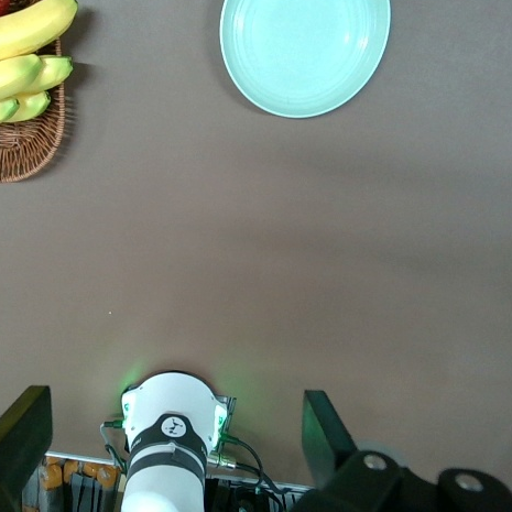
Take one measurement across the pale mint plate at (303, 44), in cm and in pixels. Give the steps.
Physical span ~ 19.4 cm
Edges: (221, 50), (383, 50)
Span in pixels = 383 - 221 = 162 px
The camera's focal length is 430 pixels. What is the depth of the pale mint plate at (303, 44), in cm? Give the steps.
Distance from the camera = focal length * physical span / span in pixels = 430 * 19.4 / 162 = 51.5 cm
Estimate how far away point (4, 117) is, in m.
0.498
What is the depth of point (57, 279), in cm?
67.2
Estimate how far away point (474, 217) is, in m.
0.613
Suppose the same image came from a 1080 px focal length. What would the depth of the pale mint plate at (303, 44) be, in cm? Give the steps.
Distance from the camera = focal length * physical span / span in pixels = 1080 * 19.4 / 162 = 129.3 cm
